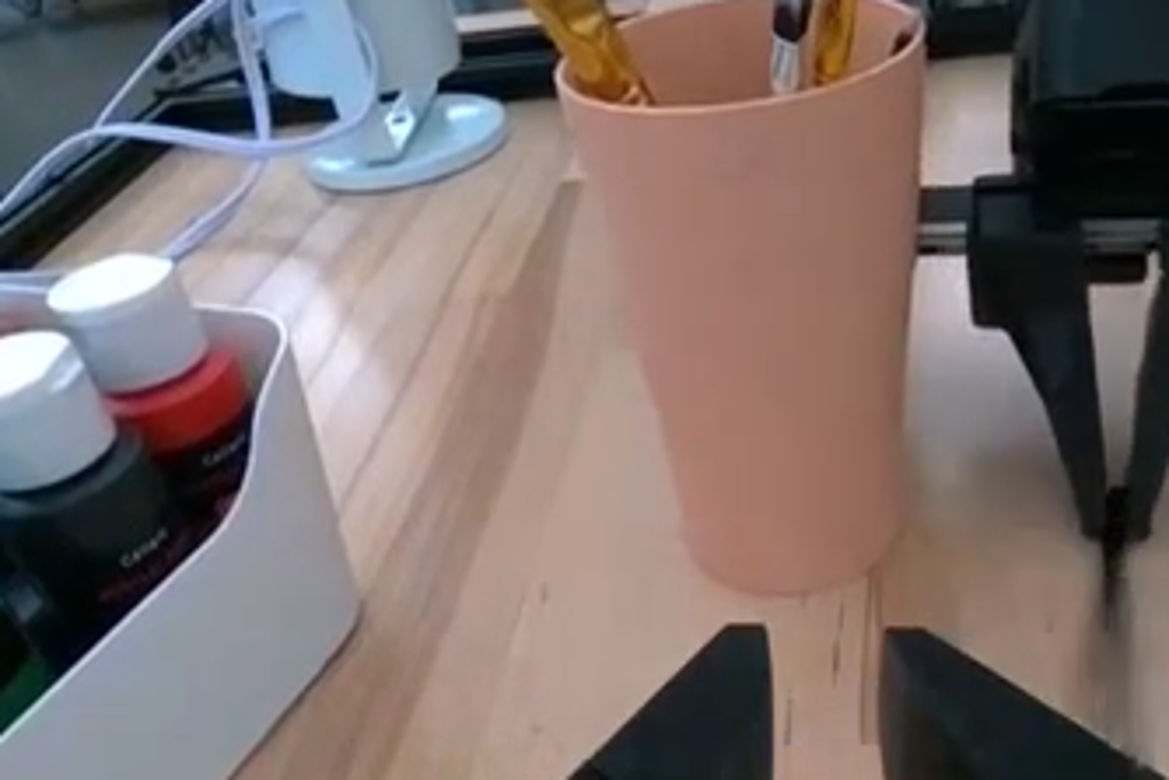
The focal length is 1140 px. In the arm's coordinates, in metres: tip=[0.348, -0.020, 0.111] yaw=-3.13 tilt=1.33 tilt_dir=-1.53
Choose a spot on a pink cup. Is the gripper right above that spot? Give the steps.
Pink cup: pixel (754, 187)
Going straight down, the gripper lands: below the picture
Gap right in the picture ≈ -0.004 m
Gap up in the picture ≈ 0.132 m
Picture right, in the arm's axes = (cos(yaw), sin(yaw)) = (cos(-3.13), sin(-3.13)) = (-1.000, -0.012)
Picture up, in the arm's axes = (-sin(yaw), cos(yaw)) = (0.012, -1.000)
Move = gap right * picture right + gap up * picture up = -0.004 * (-1.000, -0.012) + 0.132 * (0.012, -1.000) = (0.006, -0.132) m
Goal = tip + move = (0.348, -0.020) + (0.006, -0.132) = (0.354, -0.152) m
Distance to move = sqrt(0.006^2 + (-0.132)^2) = 0.132 m
Lined up (within 0.02 m)? 0.132 >= 0.02, so no
